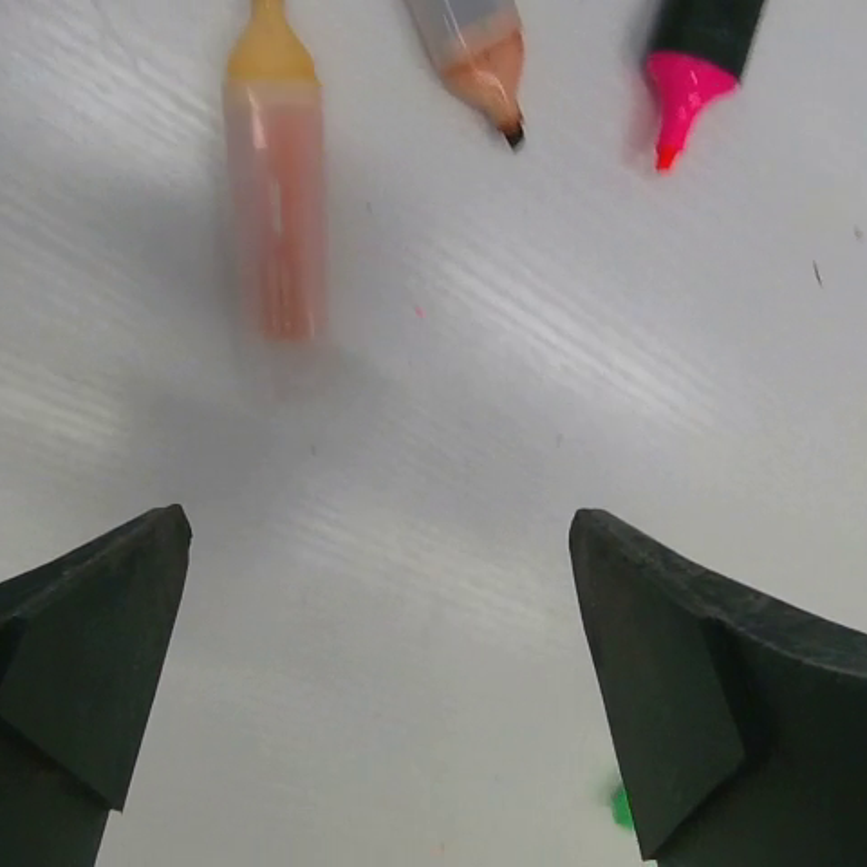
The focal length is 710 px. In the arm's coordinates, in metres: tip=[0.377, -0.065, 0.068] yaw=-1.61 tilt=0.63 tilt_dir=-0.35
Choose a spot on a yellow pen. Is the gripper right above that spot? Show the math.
Yellow pen: at (275, 125)
Where the gripper would land: (340, 441)
Gap right in the image ≈ -0.014 m
Gap up in the image ≈ 0.084 m
Image right, in the arm's axes = (cos(yaw), sin(yaw)) = (cos(-1.61), sin(-1.61)) = (-0.039, -0.999)
Image up, in the arm's axes = (-sin(yaw), cos(yaw)) = (0.999, -0.039)
Move = gap right × image right + gap up × image up = -0.014 × (-0.039, -0.999) + 0.084 × (0.999, -0.039) = (0.084, 0.011) m
Target = tip + move = (0.377, -0.065) + (0.084, 0.011) = (0.461, -0.054) m
Length of the move = √(0.084² + 0.011²) = 0.085 m
Lined up (within 0.02 m)? 0.085 ≥ 0.02, so no
